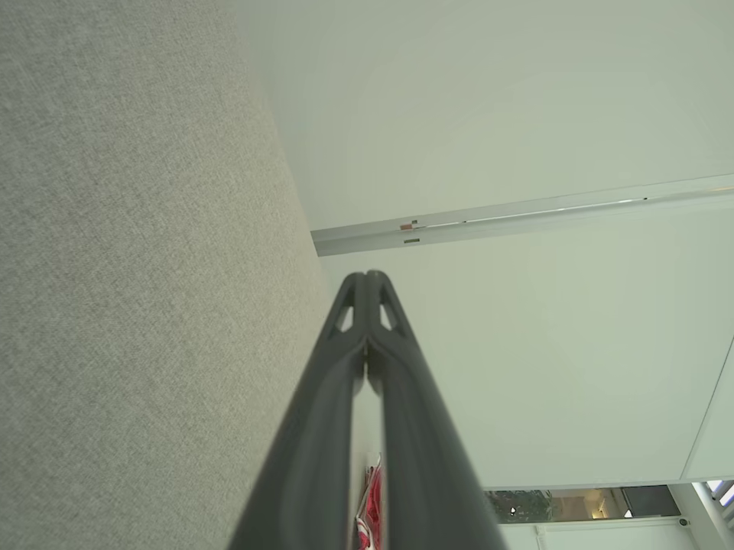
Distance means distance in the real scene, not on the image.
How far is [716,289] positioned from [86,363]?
112.1 centimetres

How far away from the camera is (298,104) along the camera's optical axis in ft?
2.22

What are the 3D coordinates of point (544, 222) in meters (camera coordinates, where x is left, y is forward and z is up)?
(-0.367, 0.777, 0.109)

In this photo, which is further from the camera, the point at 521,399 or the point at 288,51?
the point at 521,399

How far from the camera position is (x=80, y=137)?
0.539ft

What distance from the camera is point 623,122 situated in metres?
0.64

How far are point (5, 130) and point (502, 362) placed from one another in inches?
41.53

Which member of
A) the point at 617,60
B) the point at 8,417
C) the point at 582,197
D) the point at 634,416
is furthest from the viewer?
the point at 634,416

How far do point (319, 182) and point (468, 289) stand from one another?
1.418ft

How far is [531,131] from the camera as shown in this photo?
66.7 cm

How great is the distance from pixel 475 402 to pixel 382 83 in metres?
0.90

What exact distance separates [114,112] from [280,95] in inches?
21.48

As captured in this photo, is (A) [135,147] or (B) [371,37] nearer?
(A) [135,147]

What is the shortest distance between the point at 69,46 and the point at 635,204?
0.88 m

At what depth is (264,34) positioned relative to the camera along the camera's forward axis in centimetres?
61.1

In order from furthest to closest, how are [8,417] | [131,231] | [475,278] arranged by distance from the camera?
[475,278], [131,231], [8,417]

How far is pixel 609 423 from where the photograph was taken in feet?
3.60

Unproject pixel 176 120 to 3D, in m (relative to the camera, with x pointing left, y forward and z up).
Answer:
(0.125, 0.233, 0.102)

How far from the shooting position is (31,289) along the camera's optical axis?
0.14m

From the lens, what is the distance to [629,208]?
74.1 centimetres

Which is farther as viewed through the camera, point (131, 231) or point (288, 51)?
point (288, 51)

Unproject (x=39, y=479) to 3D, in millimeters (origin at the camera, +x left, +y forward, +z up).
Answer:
(132, 140, -83)

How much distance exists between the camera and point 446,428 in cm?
6.2
